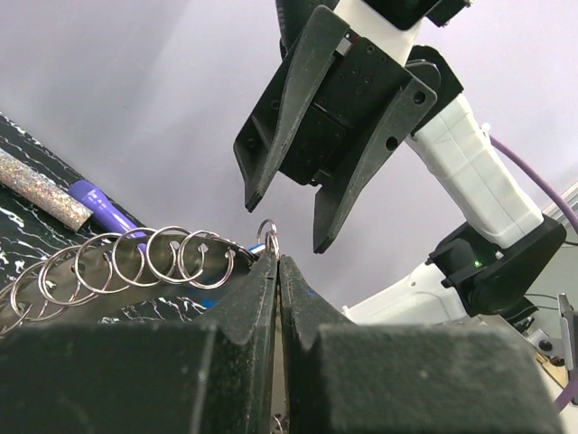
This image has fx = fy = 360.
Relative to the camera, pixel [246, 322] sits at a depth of 78mm.
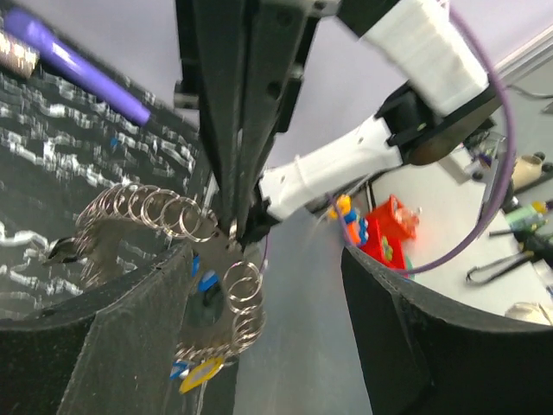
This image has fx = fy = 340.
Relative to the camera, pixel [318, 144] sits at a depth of 790mm.
